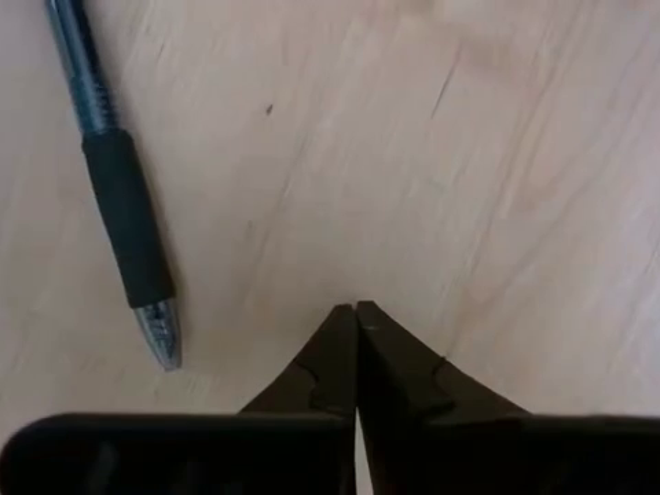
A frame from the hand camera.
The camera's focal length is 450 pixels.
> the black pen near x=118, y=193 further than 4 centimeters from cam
yep
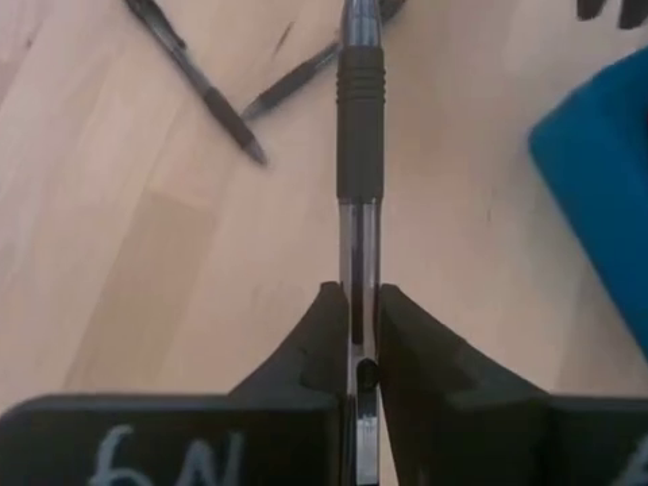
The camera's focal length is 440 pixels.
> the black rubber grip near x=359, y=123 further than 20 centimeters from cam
nope
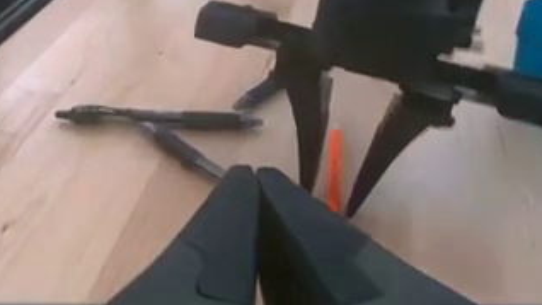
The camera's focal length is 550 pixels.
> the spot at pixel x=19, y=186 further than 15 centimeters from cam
yep
